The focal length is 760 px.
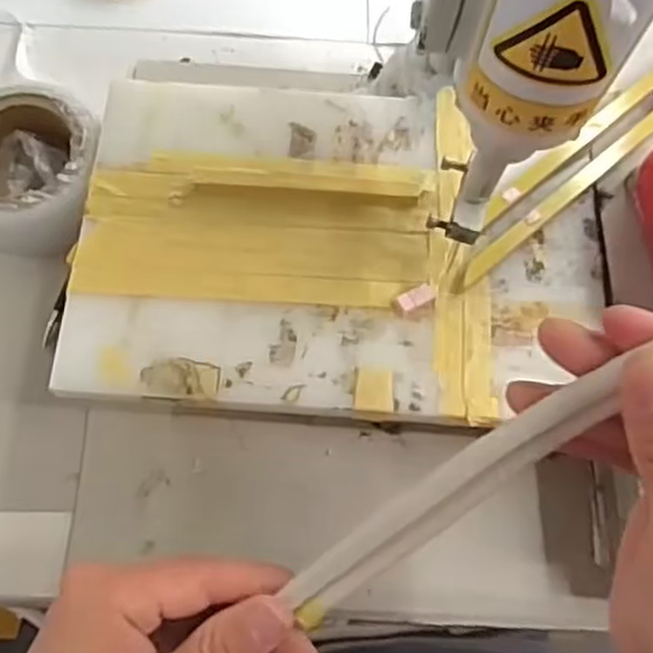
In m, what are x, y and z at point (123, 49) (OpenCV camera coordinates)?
(-0.149, -0.203, 0.534)

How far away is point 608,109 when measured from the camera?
46.4 centimetres

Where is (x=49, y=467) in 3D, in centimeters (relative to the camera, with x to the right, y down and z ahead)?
(-16.1, 8.0, 44.6)

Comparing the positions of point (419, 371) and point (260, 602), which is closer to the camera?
point (260, 602)

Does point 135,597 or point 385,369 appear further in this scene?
point 385,369

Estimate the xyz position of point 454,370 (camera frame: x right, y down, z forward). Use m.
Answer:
(0.068, 0.022, 0.412)

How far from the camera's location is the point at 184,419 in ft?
1.490

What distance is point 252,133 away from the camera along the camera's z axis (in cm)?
45.2

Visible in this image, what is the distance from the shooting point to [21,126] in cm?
47.2

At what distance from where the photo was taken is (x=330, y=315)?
418 millimetres

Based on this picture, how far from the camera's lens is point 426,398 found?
16.02 inches

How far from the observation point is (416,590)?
0.437m

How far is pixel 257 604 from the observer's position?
0.967 feet

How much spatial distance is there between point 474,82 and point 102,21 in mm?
368

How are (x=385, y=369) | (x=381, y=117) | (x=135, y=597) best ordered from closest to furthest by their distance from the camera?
(x=135, y=597) < (x=385, y=369) < (x=381, y=117)

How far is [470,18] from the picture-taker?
10.34 inches

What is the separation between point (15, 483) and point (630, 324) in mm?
353

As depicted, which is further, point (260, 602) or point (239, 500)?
point (239, 500)

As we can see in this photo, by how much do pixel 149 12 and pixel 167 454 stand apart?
0.330 meters

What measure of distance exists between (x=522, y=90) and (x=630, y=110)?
23.2cm

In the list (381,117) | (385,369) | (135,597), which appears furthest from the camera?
(381,117)

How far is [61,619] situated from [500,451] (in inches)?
6.66

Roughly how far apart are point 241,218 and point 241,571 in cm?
20.2
